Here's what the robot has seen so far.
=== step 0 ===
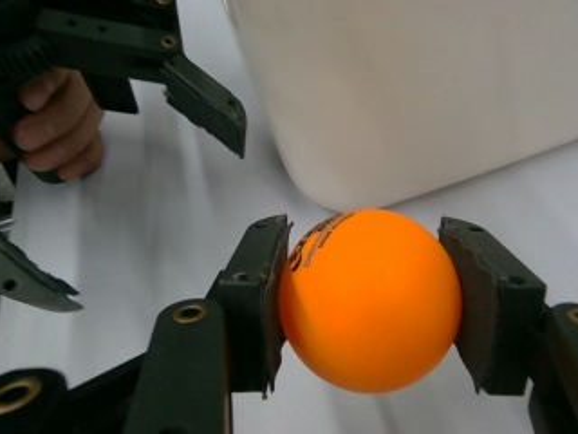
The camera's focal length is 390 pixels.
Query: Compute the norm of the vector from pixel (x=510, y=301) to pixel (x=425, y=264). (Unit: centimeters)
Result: Taking depth into account, pixel (x=510, y=301) and pixel (x=425, y=264) are 1.5 cm apart.
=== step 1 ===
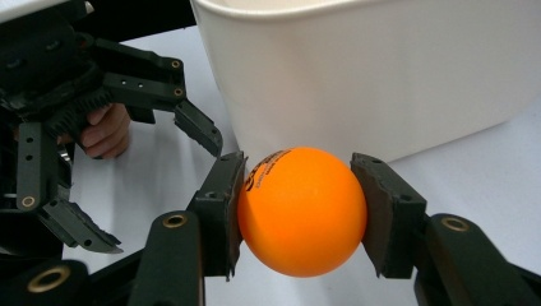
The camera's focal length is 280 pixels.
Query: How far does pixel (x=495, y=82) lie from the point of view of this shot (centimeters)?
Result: Pixel (x=495, y=82) has a depth from the camera of 16.9 cm.
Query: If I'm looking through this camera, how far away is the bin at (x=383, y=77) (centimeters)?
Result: The distance from the camera to the bin at (x=383, y=77) is 13.2 cm.
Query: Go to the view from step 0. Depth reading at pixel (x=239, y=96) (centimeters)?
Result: Pixel (x=239, y=96) lies at roughly 25.4 cm from the camera.
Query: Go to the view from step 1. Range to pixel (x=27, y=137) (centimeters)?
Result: Pixel (x=27, y=137) is at a depth of 14.8 cm.
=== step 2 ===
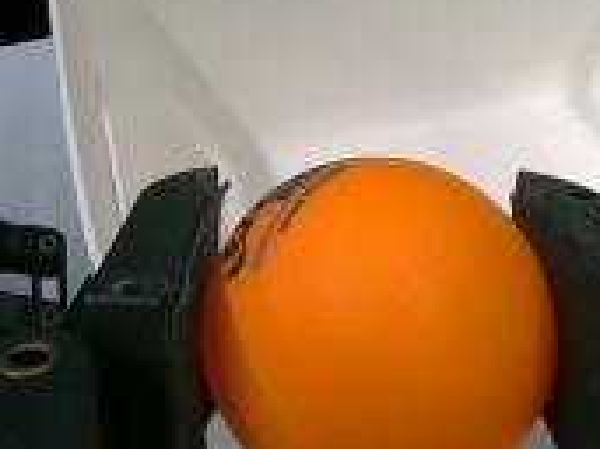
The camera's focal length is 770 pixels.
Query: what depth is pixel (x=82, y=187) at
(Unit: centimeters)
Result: Looking through the camera, pixel (x=82, y=187) is about 15.2 cm away.
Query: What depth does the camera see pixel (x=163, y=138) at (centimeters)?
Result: In this image, the depth of pixel (x=163, y=138) is roughly 29.7 cm.
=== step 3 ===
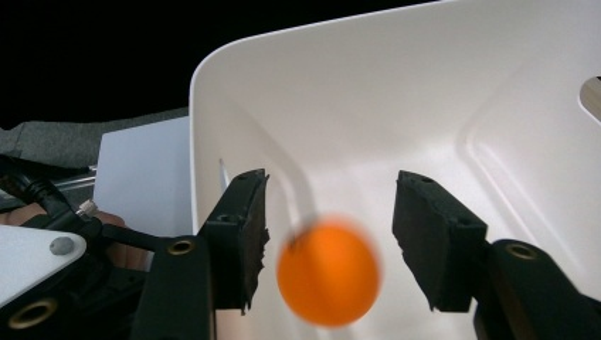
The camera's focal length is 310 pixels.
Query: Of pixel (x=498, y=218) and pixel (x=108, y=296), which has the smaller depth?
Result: Between pixel (x=498, y=218) and pixel (x=108, y=296), the one more in the foreground is pixel (x=108, y=296).
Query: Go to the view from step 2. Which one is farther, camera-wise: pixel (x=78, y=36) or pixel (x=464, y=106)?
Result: Looking at pixel (x=78, y=36) and pixel (x=464, y=106), the one further back is pixel (x=464, y=106).
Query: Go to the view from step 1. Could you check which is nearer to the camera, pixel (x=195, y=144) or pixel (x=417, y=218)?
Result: Of pixel (x=195, y=144) and pixel (x=417, y=218), the camera is closer to pixel (x=417, y=218).
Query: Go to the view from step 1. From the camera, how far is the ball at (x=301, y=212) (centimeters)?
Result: From the lens, the ball at (x=301, y=212) is about 6.4 cm away.
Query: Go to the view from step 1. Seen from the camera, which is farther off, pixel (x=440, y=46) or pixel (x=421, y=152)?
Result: Depth comparison of pixel (x=440, y=46) and pixel (x=421, y=152): the farther is pixel (x=421, y=152).
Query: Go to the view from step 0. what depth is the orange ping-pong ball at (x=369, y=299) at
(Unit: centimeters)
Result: Along the camera's viewing axis, the orange ping-pong ball at (x=369, y=299) is 6.4 cm out.
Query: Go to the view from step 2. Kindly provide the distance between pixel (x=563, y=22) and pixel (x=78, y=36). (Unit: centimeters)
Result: The direct distance between pixel (x=563, y=22) and pixel (x=78, y=36) works out to 22.6 cm.
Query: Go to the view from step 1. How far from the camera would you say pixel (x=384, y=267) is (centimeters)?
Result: As far as I can tell, pixel (x=384, y=267) is 6.7 cm from the camera.
